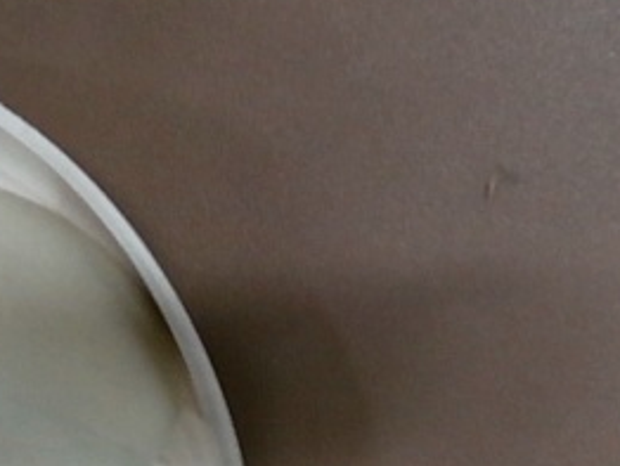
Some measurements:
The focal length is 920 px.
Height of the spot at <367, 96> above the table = 0 cm.
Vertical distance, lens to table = 16 cm.
